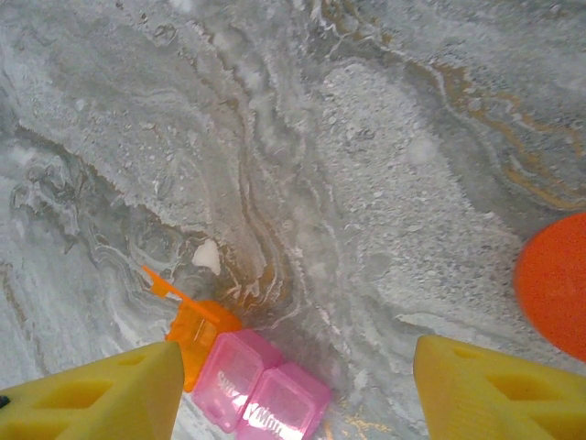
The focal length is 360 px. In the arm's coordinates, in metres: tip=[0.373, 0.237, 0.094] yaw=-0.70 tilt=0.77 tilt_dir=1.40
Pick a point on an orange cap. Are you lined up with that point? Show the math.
Orange cap: at (550, 270)
Where the gripper would land if lowered vertically: (372, 328)
Gap right in the picture ≈ 0.067 m
Gap up in the picture ≈ 0.021 m
Picture right, in the arm's axes = (cos(yaw), sin(yaw)) = (cos(-0.70), sin(-0.70)) = (0.765, -0.644)
Picture up, in the arm's axes = (-sin(yaw), cos(yaw)) = (0.644, 0.765)
Move = gap right · picture right + gap up · picture up = 0.067 · (0.765, -0.644) + 0.021 · (0.644, 0.765) = (0.065, -0.027) m
Target = tip + move = (0.373, 0.237) + (0.065, -0.027) = (0.438, 0.210) m
Length of the move = √(0.065² + (-0.027)²) = 0.070 m
Lined up (within 0.02 m)? 0.070 ≥ 0.02, so no
